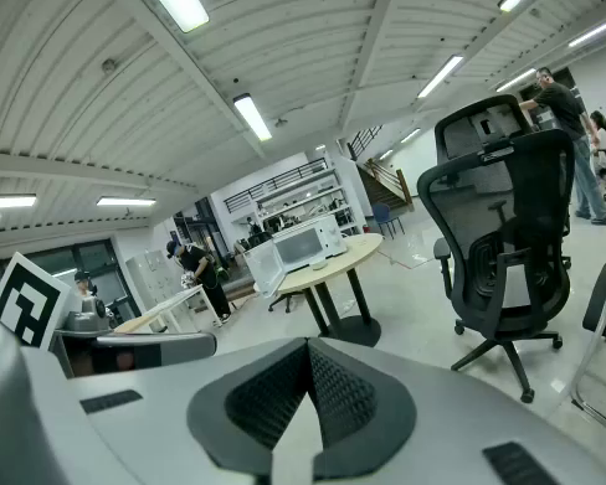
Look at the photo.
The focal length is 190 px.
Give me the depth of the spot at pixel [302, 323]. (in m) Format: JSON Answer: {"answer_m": 2.0}
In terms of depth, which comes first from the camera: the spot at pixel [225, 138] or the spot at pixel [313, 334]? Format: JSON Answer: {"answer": "spot at pixel [313, 334]"}
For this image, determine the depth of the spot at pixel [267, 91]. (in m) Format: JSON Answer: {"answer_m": 2.2}
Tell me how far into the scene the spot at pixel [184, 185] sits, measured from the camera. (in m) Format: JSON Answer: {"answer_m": 3.9}
